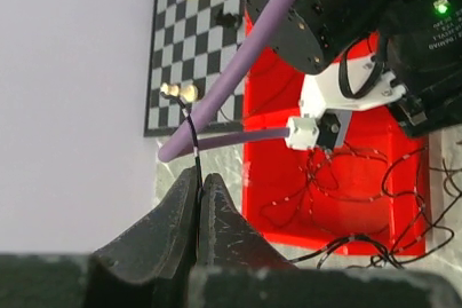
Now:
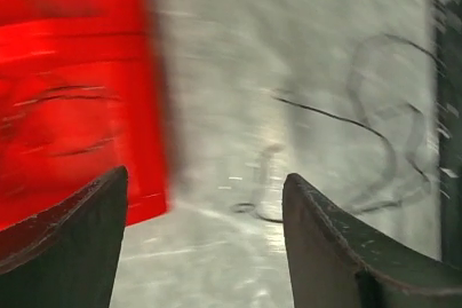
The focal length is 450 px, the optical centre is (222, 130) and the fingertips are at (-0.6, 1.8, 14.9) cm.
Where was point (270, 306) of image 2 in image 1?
out of view
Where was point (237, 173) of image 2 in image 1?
out of view
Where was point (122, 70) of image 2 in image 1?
[398, 140]
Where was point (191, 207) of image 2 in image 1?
[445, 261]
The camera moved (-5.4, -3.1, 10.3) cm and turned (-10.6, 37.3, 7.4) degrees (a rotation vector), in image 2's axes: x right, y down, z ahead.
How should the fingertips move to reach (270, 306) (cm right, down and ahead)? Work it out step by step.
In image 1: out of view, so can't triangulate
Depth: about 32.2 cm
Right of the camera = (x - centre x) * depth / focal length = (270 - 222) * 32.2 / 450 = 3.4 cm
Down from the camera = (y - centre y) * depth / focal length = (306 - 130) * 32.2 / 450 = 12.6 cm
Offset = (right, down, depth) - fingertips = (3.4, 12.6, 32.2) - (-0.6, 1.8, 14.9) = (4.0, 10.8, 17.3) cm
Would closing now pinch that exact spot? no
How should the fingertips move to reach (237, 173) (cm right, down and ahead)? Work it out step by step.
In image 1: out of view, so can't triangulate
Depth: about 31.5 cm
Right of the camera = (x - centre x) * depth / focal length = (237 - 222) * 31.5 / 450 = 1.1 cm
Down from the camera = (y - centre y) * depth / focal length = (173 - 130) * 31.5 / 450 = 3.0 cm
Offset = (right, down, depth) - fingertips = (1.1, 3.0, 31.5) - (-0.6, 1.8, 14.9) = (1.7, 1.2, 16.6) cm
Would closing now pinch that exact spot? no
